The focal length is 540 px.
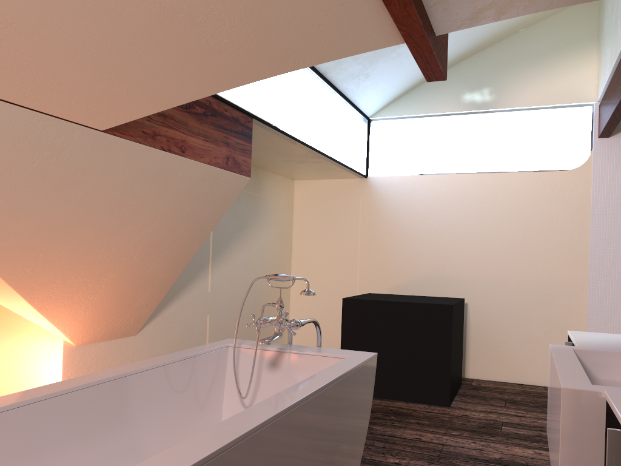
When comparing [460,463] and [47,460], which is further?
[460,463]

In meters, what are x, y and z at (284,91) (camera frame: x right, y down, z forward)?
(-0.18, -1.12, 3.69)

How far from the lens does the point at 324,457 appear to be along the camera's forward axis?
75.8 inches

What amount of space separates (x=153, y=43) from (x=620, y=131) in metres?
4.28

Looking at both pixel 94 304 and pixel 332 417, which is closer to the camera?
pixel 332 417

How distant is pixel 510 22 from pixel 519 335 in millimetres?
2790

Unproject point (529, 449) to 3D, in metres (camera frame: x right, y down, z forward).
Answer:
(1.30, 1.16, 3.19)

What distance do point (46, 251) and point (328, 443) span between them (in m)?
1.42

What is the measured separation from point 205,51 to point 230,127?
1058 mm

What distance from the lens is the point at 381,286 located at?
5354 mm

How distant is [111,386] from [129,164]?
95 cm

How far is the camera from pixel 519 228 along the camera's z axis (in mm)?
4884

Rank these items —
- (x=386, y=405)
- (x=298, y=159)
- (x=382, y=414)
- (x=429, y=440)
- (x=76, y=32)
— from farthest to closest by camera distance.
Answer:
(x=298, y=159) → (x=386, y=405) → (x=382, y=414) → (x=429, y=440) → (x=76, y=32)

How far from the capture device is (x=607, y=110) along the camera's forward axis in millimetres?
4162

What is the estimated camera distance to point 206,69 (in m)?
2.01

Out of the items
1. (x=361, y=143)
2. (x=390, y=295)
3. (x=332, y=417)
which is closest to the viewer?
(x=332, y=417)

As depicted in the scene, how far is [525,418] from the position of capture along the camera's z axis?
3811mm

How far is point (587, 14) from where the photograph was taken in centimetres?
478

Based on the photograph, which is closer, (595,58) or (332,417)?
(332,417)

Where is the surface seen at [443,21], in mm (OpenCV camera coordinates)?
(584, -1027, 2370)

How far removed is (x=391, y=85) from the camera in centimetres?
502

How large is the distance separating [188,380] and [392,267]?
3.29m

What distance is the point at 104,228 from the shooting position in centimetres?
247
